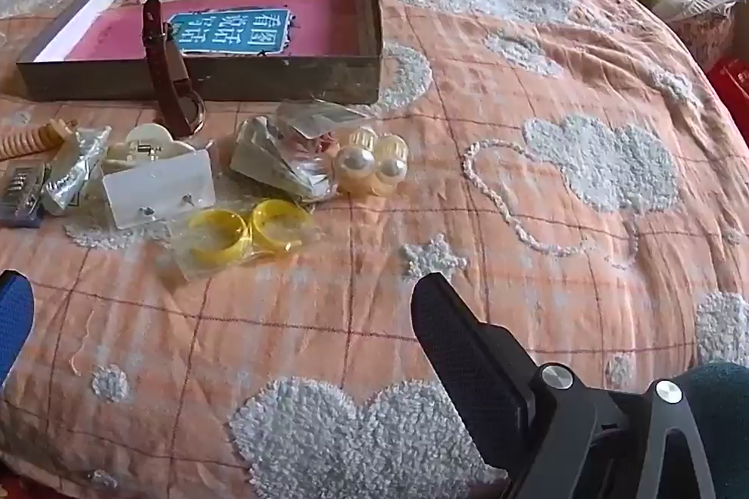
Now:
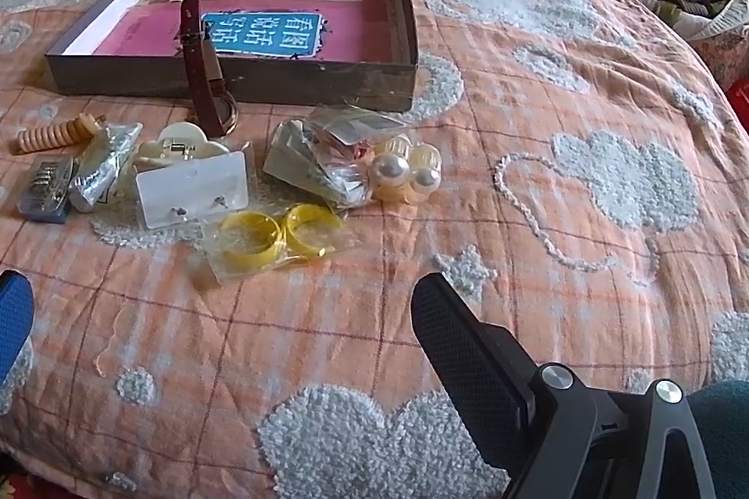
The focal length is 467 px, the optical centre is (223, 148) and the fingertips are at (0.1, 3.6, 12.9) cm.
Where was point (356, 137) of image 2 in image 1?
[318, 131]
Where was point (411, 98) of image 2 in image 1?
[378, 89]
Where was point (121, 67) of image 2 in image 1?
[92, 71]
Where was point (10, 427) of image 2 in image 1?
out of view
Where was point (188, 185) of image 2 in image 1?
[155, 185]
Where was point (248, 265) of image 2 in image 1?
[214, 262]
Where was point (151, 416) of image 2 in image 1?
[126, 413]
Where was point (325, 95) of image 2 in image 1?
[292, 90]
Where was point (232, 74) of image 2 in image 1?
[199, 74]
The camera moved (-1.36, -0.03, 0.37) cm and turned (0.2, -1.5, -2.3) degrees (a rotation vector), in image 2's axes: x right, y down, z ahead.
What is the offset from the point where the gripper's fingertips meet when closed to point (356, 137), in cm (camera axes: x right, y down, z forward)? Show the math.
Same point in image 1: (318, 131)
Lens distortion: too large to triangulate
Depth ≈ 26.5 cm
Right of the camera ≈ 7.8 cm
Down from the camera ≈ -0.7 cm
From the fingertips = (right, down, depth) - fingertips = (7.8, -0.7, 26.5) - (0.1, 3.6, 12.9) = (7.7, -4.3, 13.6) cm
Between the fingers? no
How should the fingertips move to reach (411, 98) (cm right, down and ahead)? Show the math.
Same point in image 1: (378, 89)
Lens distortion: too large to triangulate
Depth ≈ 31.1 cm
Right of the camera ≈ 13.4 cm
Down from the camera ≈ -3.6 cm
From the fingertips = (right, down, depth) - fingertips = (13.4, -3.6, 31.1) - (0.1, 3.6, 12.9) = (13.3, -7.2, 18.2) cm
Between the fingers? no
